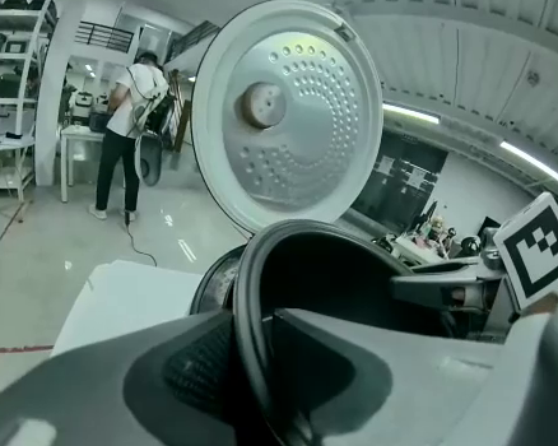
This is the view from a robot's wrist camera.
Say which is nearer to the lens: pixel [166, 292] or the pot at [280, 130].
The pot at [280, 130]
Depth check: is pixel [89, 266] in front of pixel [255, 40] from the camera's point of view?
No
Which is the more faraway one, pixel [385, 187] or pixel [377, 105]?
Pixel [385, 187]
how far away is pixel [291, 55] from the camera in this shot
Roughly is fine.
151 millimeters
